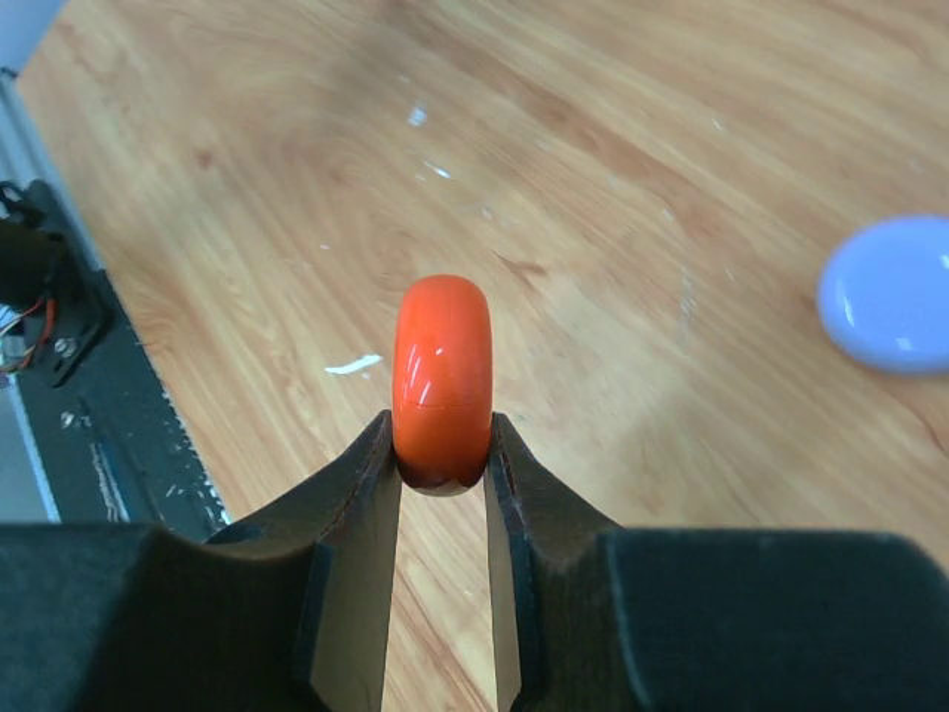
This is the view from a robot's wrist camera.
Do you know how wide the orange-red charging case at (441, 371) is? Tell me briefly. Something like 2.0 cm.
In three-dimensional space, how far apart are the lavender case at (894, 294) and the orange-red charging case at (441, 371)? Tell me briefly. Somewhere around 15.0 cm.
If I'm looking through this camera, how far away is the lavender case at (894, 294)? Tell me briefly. Estimated at 17.2 cm.
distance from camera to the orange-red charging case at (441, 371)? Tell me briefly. Looks like 10.9 cm.
